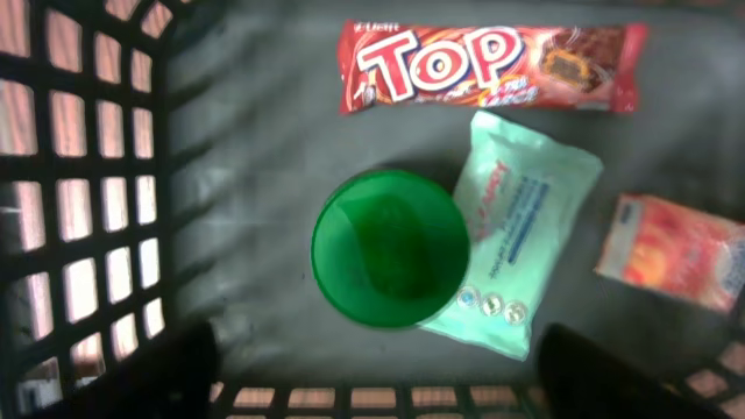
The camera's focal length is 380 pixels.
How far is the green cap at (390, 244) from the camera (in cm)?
15.3
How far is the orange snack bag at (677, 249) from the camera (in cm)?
21.8
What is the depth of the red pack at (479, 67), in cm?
22.2
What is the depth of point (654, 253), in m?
0.21
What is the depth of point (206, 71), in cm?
22.0
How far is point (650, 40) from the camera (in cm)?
22.8
